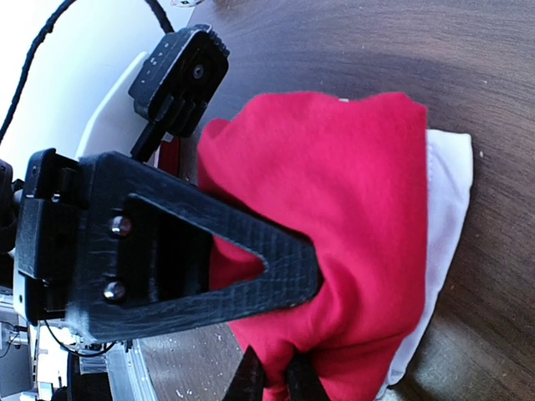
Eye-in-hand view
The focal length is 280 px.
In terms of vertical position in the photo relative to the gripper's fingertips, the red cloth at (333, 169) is further up.
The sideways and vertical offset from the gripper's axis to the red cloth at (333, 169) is 1.4 centimeters to the right and 6.6 centimeters up.
